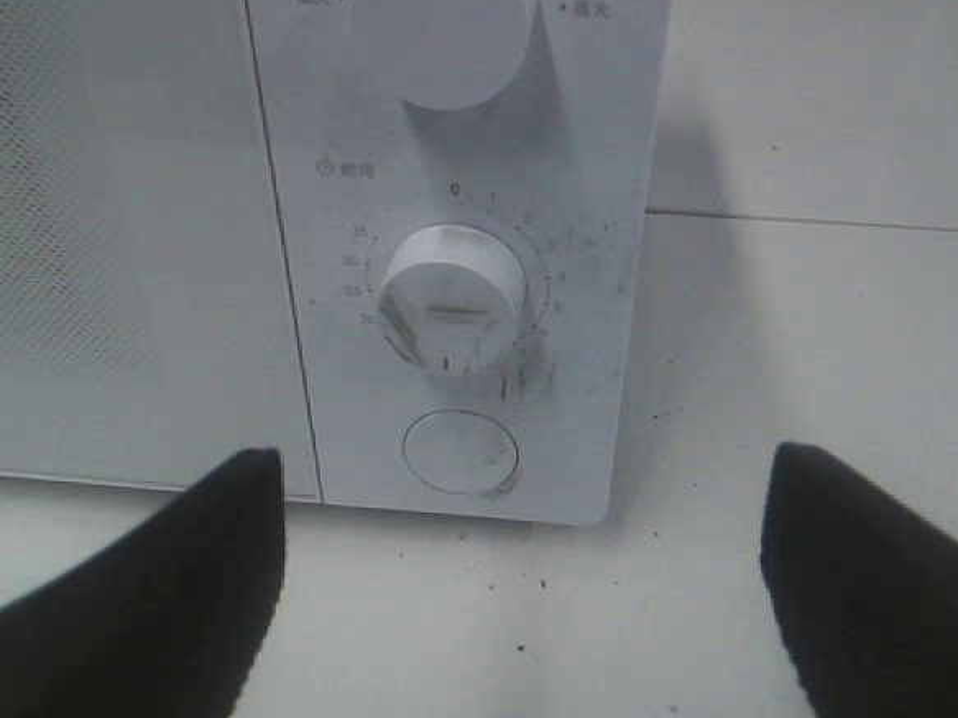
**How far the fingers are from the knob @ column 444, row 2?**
Approximately 99 millimeters.

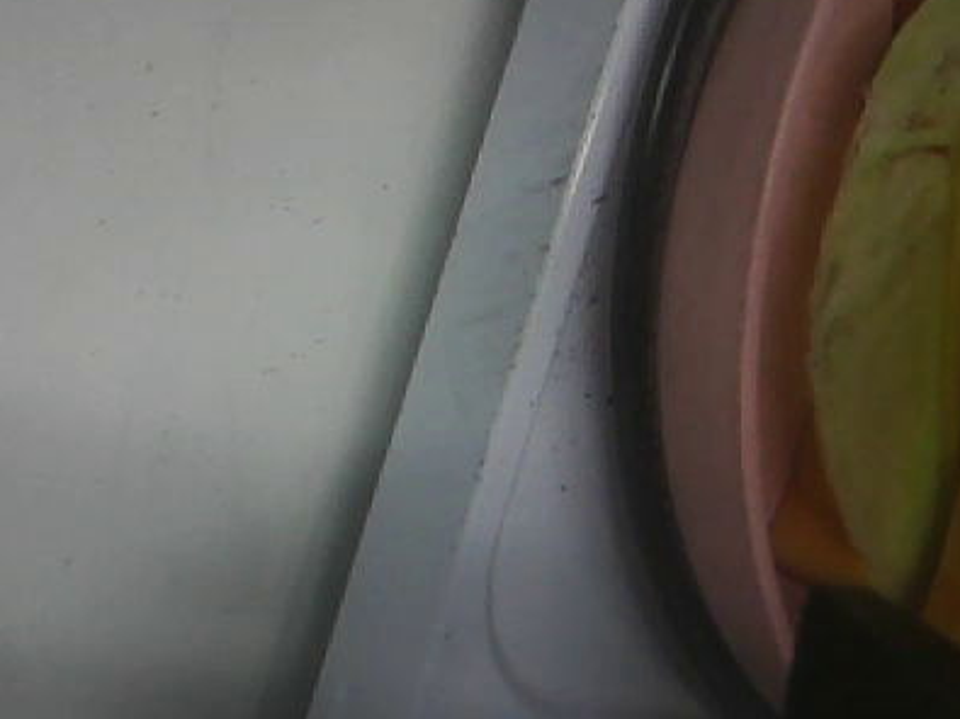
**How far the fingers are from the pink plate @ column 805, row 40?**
Approximately 114 millimeters.

